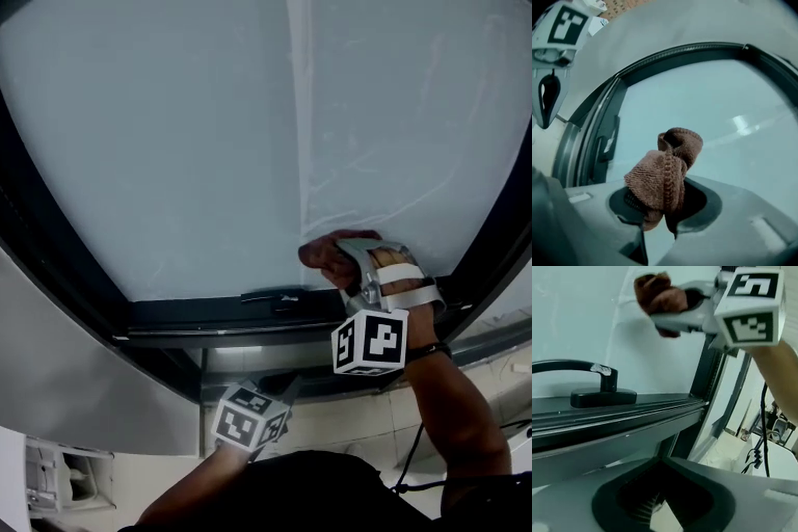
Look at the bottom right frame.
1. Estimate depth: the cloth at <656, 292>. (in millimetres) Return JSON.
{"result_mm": 137}
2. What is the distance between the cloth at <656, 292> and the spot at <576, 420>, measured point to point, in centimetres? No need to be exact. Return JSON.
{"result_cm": 21}
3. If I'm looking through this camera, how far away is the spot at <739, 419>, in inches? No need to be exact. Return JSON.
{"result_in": 106}
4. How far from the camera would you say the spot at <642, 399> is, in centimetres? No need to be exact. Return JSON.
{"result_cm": 26}
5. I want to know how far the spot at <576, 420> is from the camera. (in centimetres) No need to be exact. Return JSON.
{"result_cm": 13}
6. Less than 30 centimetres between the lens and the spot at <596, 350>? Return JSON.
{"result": true}
